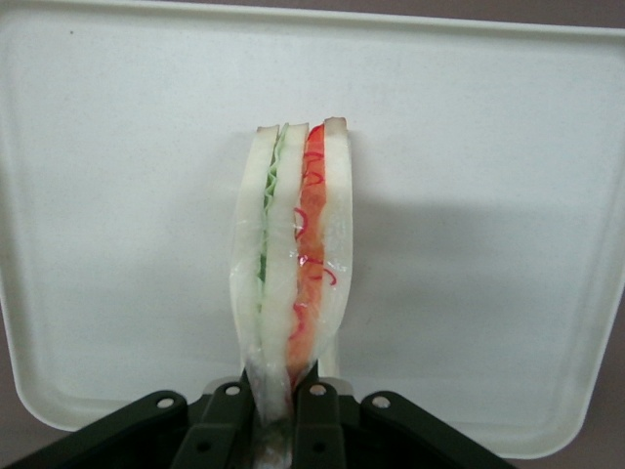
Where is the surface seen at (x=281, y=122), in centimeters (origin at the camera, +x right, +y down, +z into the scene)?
(-1.9, -6.6, 21.3)

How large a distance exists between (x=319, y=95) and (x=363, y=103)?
0.025m

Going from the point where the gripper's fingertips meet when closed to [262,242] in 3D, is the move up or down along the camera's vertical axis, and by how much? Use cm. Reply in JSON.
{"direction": "up", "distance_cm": 5.1}

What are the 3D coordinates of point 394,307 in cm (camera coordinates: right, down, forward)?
(5.0, 4.3, 24.1)

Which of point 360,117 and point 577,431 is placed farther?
point 577,431

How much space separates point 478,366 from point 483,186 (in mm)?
120

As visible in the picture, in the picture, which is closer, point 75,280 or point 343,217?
point 343,217

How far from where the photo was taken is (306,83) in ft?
0.680

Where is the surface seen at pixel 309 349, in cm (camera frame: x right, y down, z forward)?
(-0.2, 3.7, 12.9)

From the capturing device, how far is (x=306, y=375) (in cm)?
12.8

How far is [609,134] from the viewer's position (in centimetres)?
21.0

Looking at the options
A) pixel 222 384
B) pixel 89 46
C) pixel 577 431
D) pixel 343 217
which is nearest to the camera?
pixel 222 384

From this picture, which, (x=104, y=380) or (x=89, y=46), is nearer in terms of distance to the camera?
(x=89, y=46)

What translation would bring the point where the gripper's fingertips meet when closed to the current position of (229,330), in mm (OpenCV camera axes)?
(-44, 7, 84)

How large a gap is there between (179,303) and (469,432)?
0.218 m

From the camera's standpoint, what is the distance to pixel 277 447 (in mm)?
118

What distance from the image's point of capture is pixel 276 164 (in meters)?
0.162

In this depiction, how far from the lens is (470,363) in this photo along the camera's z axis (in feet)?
0.822

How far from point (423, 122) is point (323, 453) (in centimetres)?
18.0

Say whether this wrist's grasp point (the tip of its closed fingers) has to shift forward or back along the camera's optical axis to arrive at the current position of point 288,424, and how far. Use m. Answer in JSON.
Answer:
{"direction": "back", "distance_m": 0.044}

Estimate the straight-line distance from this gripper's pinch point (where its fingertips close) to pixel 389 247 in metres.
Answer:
0.100

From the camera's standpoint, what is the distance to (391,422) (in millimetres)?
100

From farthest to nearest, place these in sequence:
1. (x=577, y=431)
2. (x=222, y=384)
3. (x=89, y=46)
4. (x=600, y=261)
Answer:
(x=577, y=431), (x=600, y=261), (x=89, y=46), (x=222, y=384)

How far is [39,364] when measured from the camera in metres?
0.257

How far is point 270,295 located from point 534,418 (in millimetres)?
238

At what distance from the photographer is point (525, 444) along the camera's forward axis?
26.4 cm

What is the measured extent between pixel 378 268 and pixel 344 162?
0.094m
